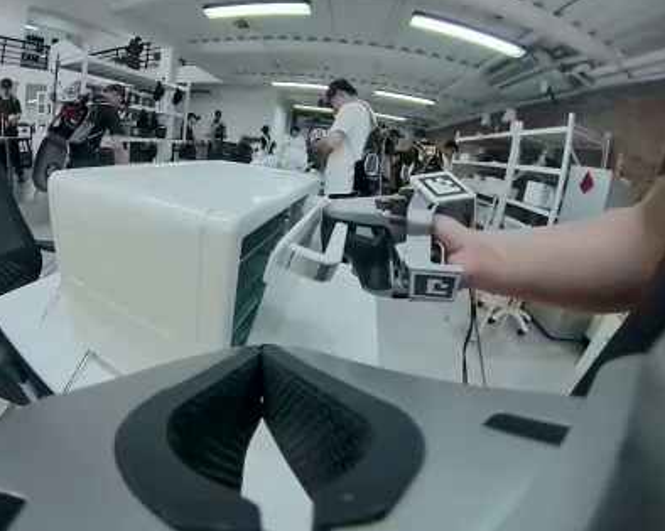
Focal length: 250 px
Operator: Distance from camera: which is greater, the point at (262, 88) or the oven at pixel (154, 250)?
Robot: the point at (262, 88)
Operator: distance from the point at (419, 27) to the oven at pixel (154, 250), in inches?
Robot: about 151.6 in
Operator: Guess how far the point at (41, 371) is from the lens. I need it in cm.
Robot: about 20.1 cm
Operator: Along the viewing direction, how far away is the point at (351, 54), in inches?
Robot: about 126.0 in
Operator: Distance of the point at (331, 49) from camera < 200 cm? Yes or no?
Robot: no
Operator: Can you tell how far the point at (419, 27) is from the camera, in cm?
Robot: about 239.4 cm
